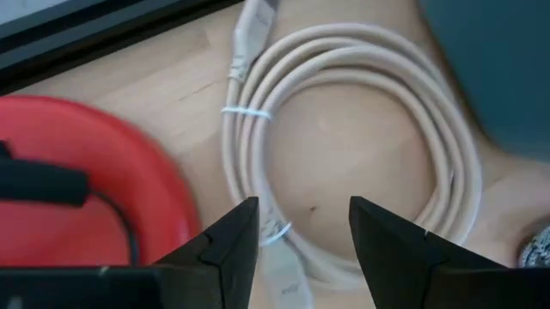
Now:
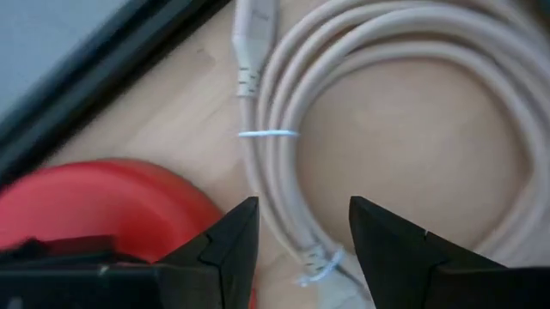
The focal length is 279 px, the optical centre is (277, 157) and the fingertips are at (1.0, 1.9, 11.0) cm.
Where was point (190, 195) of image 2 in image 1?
[164, 154]
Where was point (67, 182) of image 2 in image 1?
[42, 112]
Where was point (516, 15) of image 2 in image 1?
[435, 71]
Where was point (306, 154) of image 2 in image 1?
[274, 141]
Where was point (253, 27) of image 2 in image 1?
[253, 26]
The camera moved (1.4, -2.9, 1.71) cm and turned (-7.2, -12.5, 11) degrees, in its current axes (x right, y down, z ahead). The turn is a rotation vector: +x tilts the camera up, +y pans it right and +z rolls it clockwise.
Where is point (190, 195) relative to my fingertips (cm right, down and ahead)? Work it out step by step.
Same point in image 1: (164, 154)
Lens distortion: small
Without the rotation = (164, 154) rotated by (7.2, 12.5, -11) degrees = (228, 135)
Shift in y = 135 - 195 = -60 px
Pixels from centre = 135 - 157 = -22 px
Depth = (focal length * move down - pixels from centre * move ahead) / shift = (279 * (-2.9) - (-22) * 1.71) / (-60) = (-809.1 - (-37.62)) / (-60) = -771.48 / (-60) = 12.9 cm
Right of the camera = (x - centre x) * depth / focal length = (190 - 277) * 12.9 / 279 = -4.0 cm
Down from the camera = (y - centre y) * depth / focal length = (195 - 157) * 12.9 / 279 = 1.8 cm
Offset = (right, down, depth) - fingertips = (-4.0, 1.8, 12.9) - (1.0, 1.9, 11.0) = (-5.0, -0.1, 1.9) cm
Between the fingers? no
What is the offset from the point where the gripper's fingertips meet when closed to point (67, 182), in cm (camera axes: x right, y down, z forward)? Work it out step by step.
Same point in image 1: (42, 112)
Lens distortion: small
Without the rotation = (42, 112) rotated by (7.2, 12.5, -11) degrees = (121, 119)
Shift in y = 119 - 182 = -63 px
Pixels from centre = 119 - 157 = -38 px
Depth = (focal length * move down - pixels from centre * move ahead) / shift = (279 * (-2.9) - (-38) * 1.71) / (-63) = (-809.1 - (-64.98)) / (-63) = -744.12 / (-63) = 11.8 cm
Right of the camera = (x - centre x) * depth / focal length = (67 - 277) * 11.8 / 279 = -8.9 cm
Down from the camera = (y - centre y) * depth / focal length = (182 - 157) * 11.8 / 279 = 1.1 cm
Offset = (right, down, depth) - fingertips = (-8.9, 1.1, 11.8) - (1.0, 1.9, 11.0) = (-9.9, -0.8, 0.8) cm
Between the fingers? no
